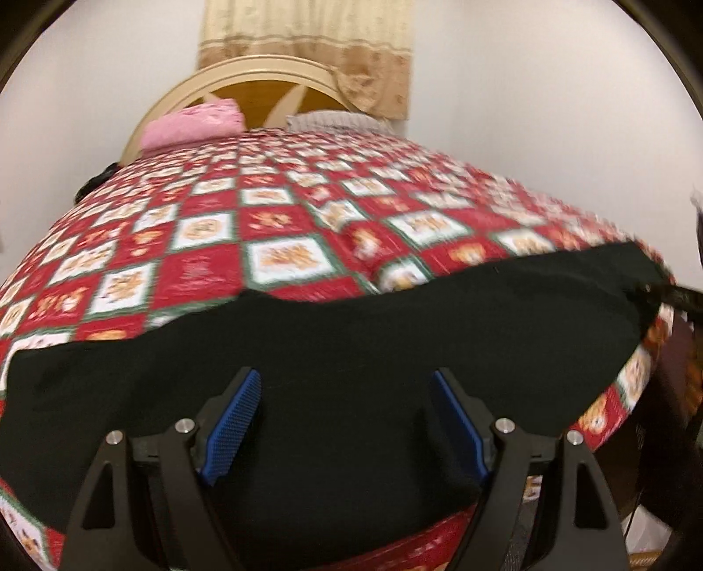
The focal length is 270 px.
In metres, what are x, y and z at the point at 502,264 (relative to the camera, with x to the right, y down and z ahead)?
(0.146, -0.033, 0.216)

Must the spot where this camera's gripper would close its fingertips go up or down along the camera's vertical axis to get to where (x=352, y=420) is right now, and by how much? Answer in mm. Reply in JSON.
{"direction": "down", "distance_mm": 20}

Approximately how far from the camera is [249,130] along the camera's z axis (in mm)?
1347

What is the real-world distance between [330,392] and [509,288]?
16.9 centimetres

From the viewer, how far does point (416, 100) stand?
1564 millimetres

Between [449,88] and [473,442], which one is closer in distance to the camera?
[473,442]

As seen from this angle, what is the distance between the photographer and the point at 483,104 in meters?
1.328

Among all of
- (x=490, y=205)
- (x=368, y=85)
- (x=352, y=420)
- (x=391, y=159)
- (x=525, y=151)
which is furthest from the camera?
(x=368, y=85)

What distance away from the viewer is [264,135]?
43.88 inches

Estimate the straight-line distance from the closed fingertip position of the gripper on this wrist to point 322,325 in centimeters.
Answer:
3.6

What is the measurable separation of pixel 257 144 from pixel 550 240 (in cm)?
102.0

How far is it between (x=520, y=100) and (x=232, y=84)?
1774 mm

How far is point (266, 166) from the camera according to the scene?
1.864 feet

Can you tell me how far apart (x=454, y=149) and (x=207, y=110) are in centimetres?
181.4

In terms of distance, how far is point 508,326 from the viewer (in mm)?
165

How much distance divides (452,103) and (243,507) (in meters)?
2.449

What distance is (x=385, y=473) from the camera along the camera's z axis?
9.4cm

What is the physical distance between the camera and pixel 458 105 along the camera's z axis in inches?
61.68

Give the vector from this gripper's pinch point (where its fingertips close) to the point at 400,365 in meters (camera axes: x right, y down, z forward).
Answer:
(0.031, 0.001, 0.011)

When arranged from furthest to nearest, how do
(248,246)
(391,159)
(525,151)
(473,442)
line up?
(525,151) → (391,159) → (248,246) → (473,442)

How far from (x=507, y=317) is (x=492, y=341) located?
3.2 centimetres

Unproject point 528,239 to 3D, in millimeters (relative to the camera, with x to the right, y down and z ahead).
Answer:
(224, -74, 265)

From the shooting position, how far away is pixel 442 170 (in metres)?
0.670

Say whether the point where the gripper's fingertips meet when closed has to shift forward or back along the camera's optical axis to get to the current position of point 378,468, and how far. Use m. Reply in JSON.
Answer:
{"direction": "back", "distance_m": 0.035}

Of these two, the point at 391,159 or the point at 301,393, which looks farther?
the point at 391,159

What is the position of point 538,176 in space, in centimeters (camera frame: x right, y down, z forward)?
(113.0, -71.7, 113.9)

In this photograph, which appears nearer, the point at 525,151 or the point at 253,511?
the point at 253,511
